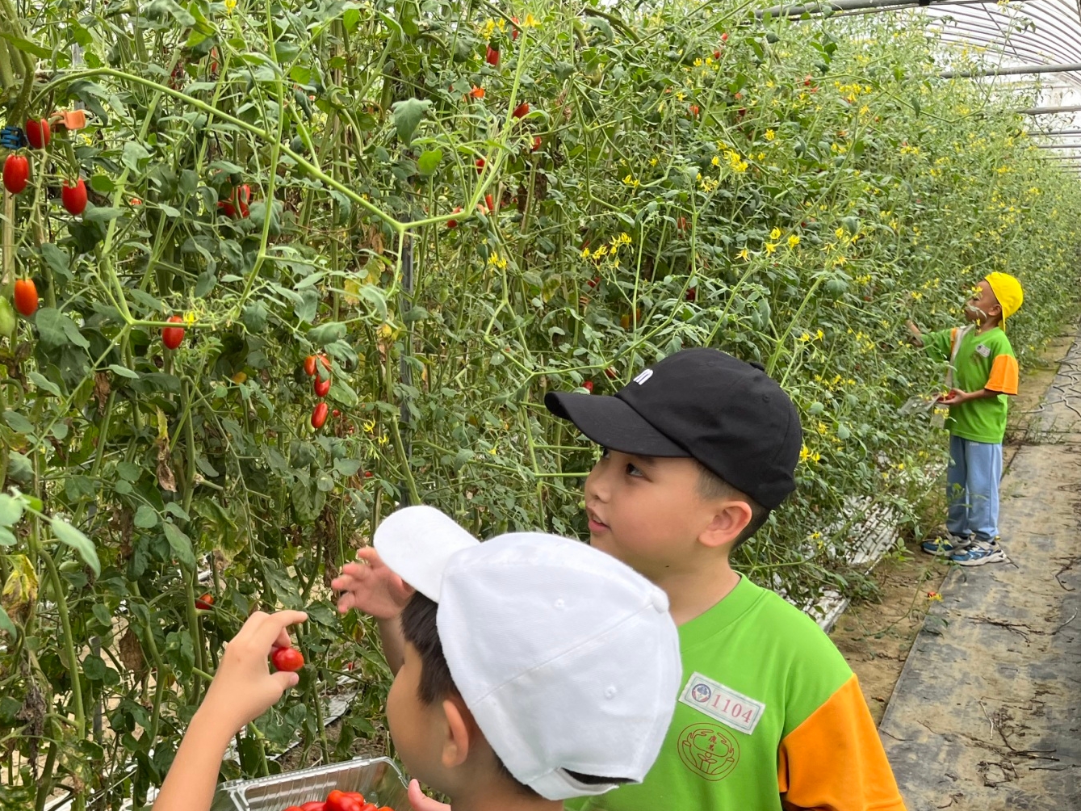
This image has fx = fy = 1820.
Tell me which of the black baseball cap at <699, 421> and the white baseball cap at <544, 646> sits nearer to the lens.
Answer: The white baseball cap.
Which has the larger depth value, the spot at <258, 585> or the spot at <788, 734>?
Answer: The spot at <258, 585>.
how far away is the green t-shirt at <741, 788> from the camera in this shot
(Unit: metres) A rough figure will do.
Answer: 1.6 meters.
